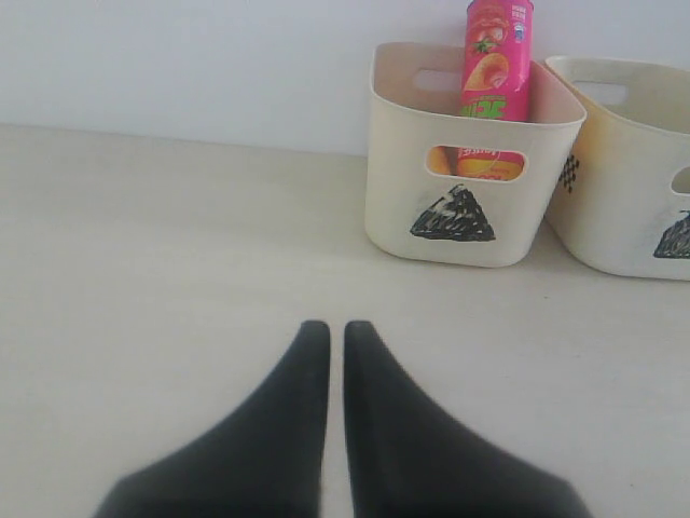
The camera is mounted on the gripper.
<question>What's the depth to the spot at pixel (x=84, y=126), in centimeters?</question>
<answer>68.0 cm from the camera.</answer>
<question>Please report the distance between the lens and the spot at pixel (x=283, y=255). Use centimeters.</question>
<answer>About 48.1 cm.</answer>
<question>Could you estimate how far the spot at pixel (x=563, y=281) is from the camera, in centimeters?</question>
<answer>About 48.2 cm from the camera.</answer>
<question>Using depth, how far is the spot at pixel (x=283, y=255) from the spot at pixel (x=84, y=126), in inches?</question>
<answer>Estimated: 14.7 in.</answer>
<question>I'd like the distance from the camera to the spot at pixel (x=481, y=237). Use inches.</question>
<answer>Close to 18.3 in.</answer>
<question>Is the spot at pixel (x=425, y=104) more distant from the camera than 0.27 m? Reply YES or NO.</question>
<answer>YES.</answer>
